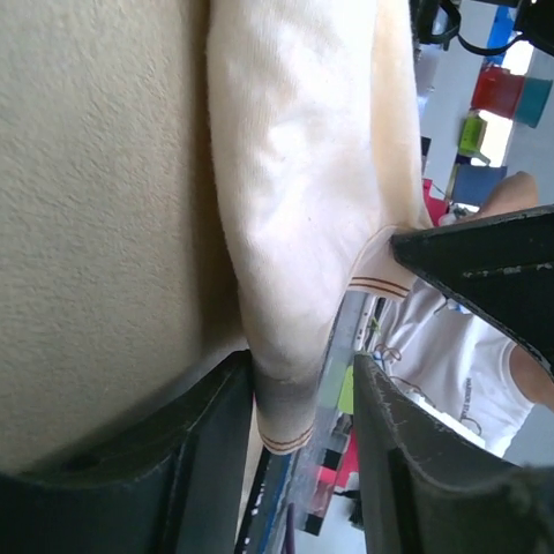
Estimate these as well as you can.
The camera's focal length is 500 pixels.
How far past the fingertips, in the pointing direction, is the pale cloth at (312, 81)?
27 mm
